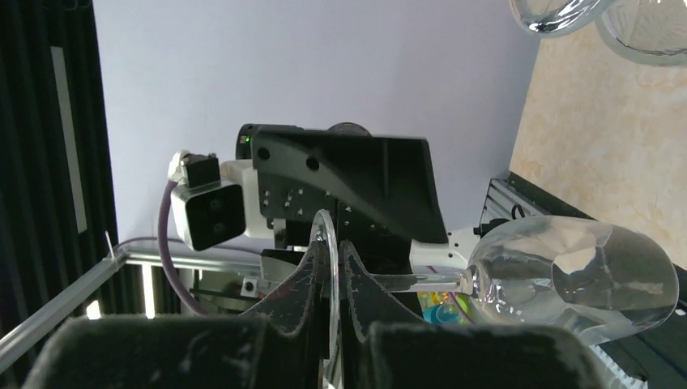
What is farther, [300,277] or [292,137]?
[292,137]

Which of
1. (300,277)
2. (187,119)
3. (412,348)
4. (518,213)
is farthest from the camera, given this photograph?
(187,119)

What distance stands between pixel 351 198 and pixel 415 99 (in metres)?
0.680

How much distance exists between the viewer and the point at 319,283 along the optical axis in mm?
97

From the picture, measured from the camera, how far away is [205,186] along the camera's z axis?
0.760 feet

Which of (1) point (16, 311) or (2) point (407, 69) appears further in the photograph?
(1) point (16, 311)

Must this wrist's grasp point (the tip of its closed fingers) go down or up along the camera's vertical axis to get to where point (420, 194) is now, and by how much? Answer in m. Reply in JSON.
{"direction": "up", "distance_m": 0.021}

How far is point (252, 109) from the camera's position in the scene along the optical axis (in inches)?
31.15

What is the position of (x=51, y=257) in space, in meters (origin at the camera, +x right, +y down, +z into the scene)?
(-1.752, 0.363, 2.073)

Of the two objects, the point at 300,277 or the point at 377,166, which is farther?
the point at 377,166

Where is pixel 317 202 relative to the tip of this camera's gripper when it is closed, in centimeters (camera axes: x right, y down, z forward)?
(-1.3, -1.7, 8.1)

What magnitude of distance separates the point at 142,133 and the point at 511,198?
846 millimetres

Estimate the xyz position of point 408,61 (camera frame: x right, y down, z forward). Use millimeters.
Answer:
(142, -297, 766)

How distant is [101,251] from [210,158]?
2.843 metres

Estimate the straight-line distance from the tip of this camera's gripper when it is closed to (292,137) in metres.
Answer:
0.079

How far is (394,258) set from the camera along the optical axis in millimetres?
238

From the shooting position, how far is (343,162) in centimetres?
19.3

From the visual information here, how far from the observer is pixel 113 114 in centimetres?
78.8

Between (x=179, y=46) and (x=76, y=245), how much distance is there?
217.1 cm

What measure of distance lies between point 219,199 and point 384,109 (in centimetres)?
62.6

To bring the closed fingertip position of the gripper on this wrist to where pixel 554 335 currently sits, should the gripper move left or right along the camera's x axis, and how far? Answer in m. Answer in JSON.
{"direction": "right", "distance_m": 0.024}

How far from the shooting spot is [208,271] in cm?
89.6

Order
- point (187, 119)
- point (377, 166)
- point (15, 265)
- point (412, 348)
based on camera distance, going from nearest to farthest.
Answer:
point (412, 348)
point (377, 166)
point (187, 119)
point (15, 265)

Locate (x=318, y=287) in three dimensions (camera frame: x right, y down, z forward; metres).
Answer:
(-0.007, 0.024, 0.095)

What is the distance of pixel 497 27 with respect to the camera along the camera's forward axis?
747mm

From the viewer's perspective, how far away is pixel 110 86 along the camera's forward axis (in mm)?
766

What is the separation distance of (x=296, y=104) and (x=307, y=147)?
627mm
